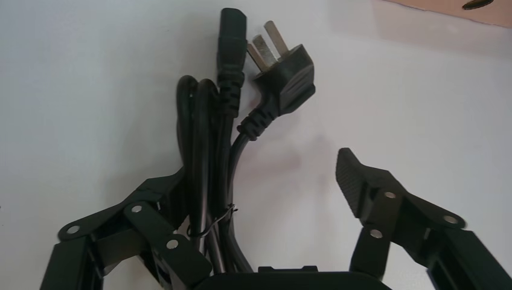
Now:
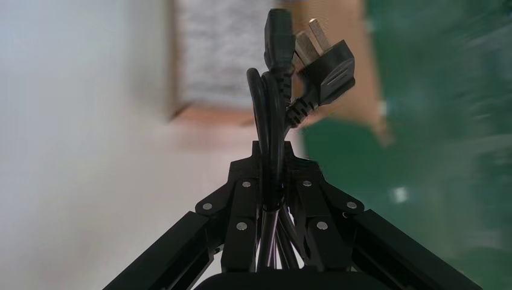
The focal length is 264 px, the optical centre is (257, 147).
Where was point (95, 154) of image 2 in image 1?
[295, 24]
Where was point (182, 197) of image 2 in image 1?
[382, 96]
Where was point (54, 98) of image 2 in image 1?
out of view
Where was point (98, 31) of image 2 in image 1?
out of view
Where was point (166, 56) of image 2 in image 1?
out of view
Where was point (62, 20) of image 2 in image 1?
out of view
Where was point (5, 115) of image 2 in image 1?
out of view
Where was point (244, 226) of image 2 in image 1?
on the gripper
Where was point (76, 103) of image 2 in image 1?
out of view
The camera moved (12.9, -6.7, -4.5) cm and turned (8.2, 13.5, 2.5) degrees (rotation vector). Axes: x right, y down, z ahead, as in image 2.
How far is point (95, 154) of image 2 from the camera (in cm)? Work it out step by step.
In image 1: (295, 24)
Lens distortion: small
Corrected for the turn = (295, 24) rotated by (-8.2, -13.5, -2.5) degrees = (228, 68)
Parallax in x = 228 - 95 = 133 px
Pixels from centre = 228 - 257 = -29 px
Depth = (focal length · move right - pixels from centre · move ahead) / parallax = (264 · 12.9 - (-29) · (-4.5)) / 133 = (3405.6 - 130.5) / 133 = 3275.1 / 133 = 24.6 cm
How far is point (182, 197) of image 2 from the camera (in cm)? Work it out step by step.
In image 1: (382, 96)
Lens distortion: small
Corrected for the turn = (382, 96) rotated by (-8.2, -13.5, -2.5) degrees = (310, 133)
Parallax in x = 310 - 182 = 128 px
Pixels from centre = 310 - 257 = 53 px
Depth = (focal length · move right - pixels from centre · move ahead) / parallax = (264 · 12.9 - 53 · (-4.5)) / 128 = (3405.6 - (-238.5)) / 128 = 3644.1 / 128 = 28.5 cm
